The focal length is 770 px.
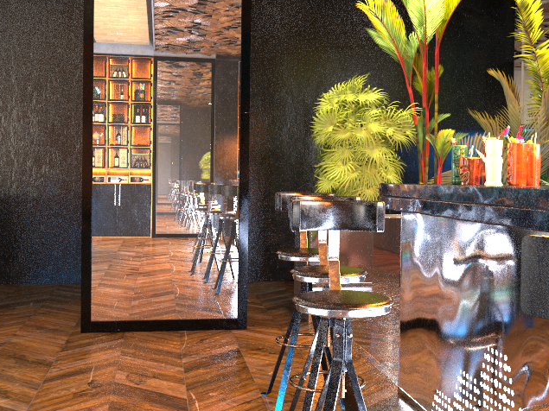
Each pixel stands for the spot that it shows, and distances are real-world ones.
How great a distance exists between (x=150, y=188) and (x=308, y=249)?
2.24 metres

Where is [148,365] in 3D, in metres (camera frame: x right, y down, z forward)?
(-0.79, 1.00, 4.85)

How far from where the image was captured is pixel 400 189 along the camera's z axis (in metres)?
3.87

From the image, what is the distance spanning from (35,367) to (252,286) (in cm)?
386

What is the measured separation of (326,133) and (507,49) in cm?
404

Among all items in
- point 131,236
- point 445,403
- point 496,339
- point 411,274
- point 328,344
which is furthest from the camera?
point 131,236

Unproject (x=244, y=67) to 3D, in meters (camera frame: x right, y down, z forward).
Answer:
(-0.23, -1.07, 5.95)

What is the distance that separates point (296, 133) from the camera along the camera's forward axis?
347 inches

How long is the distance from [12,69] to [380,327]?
16.2 feet

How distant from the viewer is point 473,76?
9.12 m

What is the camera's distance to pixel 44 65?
8.39m

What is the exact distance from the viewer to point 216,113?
595cm

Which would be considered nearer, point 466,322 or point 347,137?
point 466,322

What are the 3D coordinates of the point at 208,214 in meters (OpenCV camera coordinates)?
(-0.51, 0.07, 5.97)

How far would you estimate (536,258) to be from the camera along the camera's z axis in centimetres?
100

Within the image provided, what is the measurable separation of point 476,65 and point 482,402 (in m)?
6.68

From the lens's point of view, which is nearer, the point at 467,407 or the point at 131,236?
the point at 467,407

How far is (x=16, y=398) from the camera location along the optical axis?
4.13m

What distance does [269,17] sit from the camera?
873 cm

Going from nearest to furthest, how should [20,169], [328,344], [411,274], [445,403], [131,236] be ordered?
1. [328,344]
2. [445,403]
3. [411,274]
4. [131,236]
5. [20,169]

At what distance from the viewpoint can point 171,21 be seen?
5.88 metres

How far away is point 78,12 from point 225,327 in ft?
14.1

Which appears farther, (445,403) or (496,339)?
(445,403)
